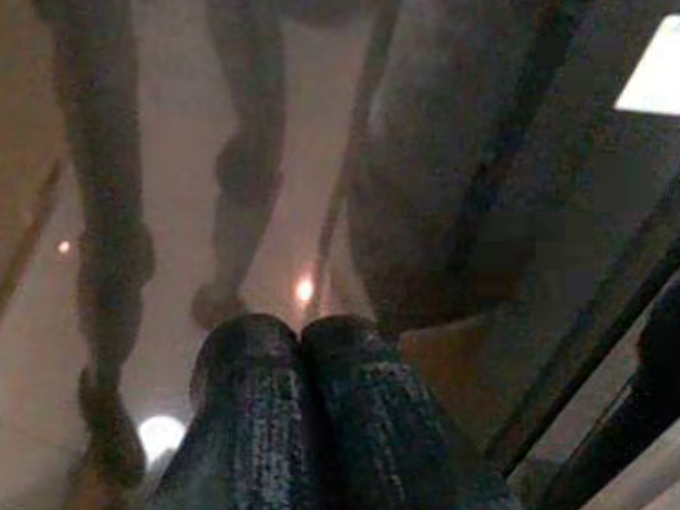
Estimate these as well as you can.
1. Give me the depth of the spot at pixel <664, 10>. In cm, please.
30.7 cm
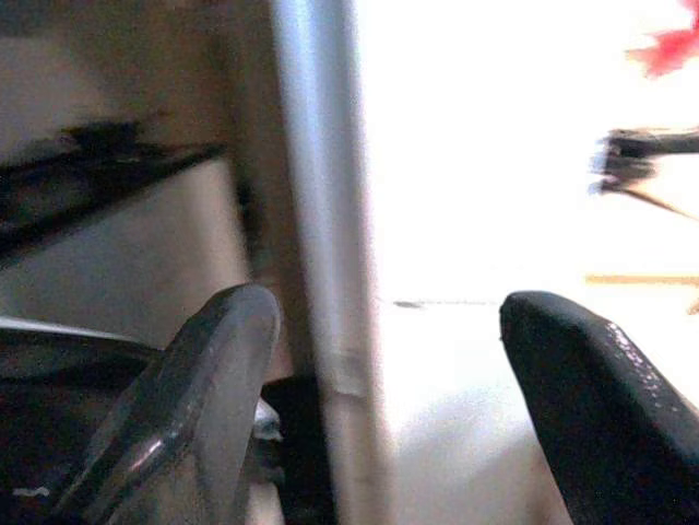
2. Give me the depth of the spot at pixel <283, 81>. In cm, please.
31.8 cm
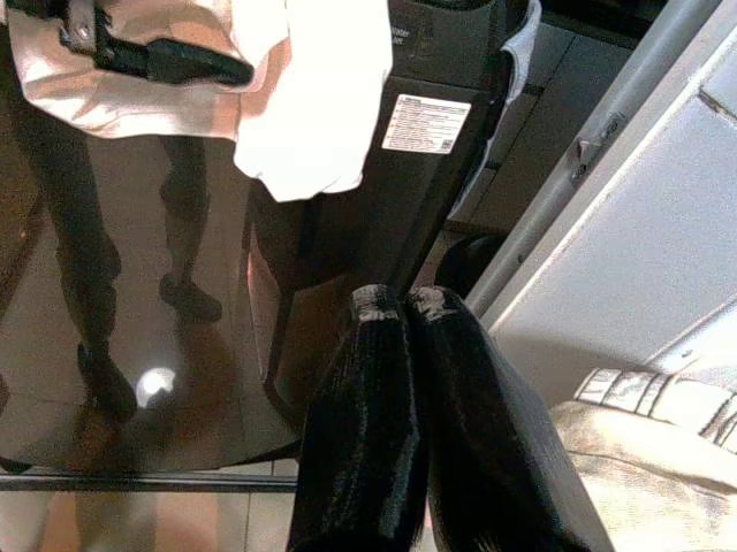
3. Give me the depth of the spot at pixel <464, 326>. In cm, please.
7.4 cm
